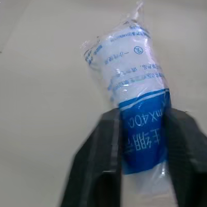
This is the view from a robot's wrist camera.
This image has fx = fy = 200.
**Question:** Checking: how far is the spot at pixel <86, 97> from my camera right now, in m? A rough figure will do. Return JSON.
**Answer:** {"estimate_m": 0.12}

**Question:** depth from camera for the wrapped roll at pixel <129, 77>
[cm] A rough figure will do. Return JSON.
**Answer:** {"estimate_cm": 10}

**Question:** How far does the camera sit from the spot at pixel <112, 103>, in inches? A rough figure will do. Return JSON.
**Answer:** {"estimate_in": 4}

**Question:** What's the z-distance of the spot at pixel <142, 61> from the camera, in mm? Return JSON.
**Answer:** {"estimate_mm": 100}

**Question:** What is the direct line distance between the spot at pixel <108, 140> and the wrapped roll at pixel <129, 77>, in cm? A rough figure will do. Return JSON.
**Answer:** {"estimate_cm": 4}

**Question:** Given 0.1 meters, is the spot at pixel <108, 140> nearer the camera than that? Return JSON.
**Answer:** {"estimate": true}

